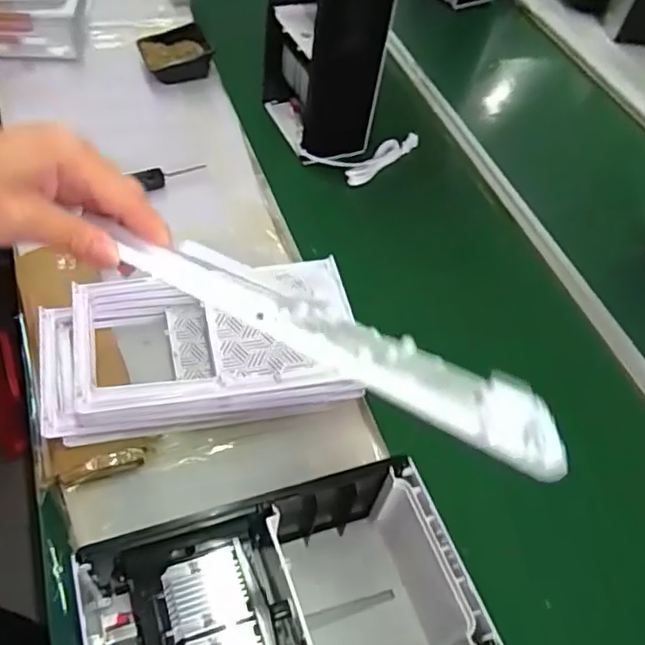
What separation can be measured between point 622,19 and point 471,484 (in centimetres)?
132.4

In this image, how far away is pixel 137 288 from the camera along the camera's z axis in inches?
32.33

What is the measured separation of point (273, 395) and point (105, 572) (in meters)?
0.275

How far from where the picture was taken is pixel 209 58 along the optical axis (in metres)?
1.298

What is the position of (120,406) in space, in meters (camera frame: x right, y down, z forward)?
(-0.235, 0.099, 0.698)

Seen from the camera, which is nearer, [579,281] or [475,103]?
[579,281]

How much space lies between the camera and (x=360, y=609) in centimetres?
66.3

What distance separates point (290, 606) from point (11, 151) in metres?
0.448

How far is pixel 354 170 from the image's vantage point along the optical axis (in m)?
1.195

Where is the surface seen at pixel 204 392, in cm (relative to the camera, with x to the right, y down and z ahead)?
(-14.1, 8.5, 72.3)

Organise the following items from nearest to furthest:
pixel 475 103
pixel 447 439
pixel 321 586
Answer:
pixel 321 586, pixel 447 439, pixel 475 103

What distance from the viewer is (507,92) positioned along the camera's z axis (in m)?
2.028

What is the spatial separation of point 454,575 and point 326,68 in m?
0.884

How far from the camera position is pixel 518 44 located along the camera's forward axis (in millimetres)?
1861

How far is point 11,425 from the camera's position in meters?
1.507

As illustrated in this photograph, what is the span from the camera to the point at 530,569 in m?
0.953

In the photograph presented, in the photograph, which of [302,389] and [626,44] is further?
[626,44]

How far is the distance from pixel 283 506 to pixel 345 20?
0.819 meters

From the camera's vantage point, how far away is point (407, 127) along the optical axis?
1.255 m

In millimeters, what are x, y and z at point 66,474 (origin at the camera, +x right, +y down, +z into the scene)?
(-307, 183, 708)

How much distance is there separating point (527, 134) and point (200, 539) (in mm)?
1610

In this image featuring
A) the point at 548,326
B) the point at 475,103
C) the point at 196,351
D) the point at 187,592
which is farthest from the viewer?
the point at 475,103

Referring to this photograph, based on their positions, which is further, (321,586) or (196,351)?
(196,351)
